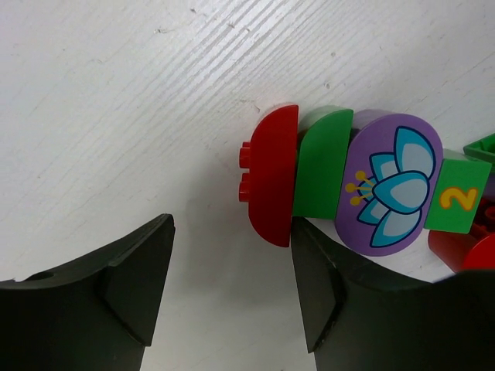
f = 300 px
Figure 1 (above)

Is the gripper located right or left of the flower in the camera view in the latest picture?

left

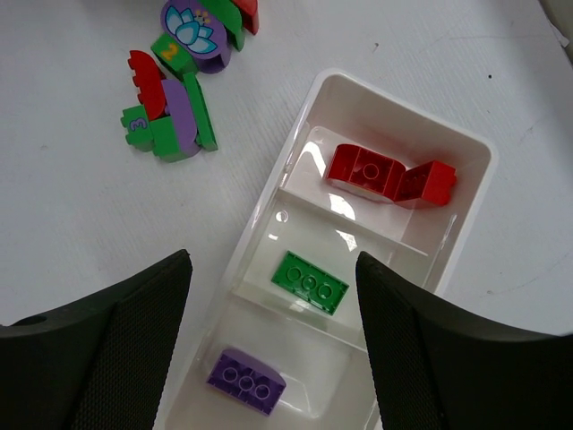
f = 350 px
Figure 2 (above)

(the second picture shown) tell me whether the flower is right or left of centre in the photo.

left

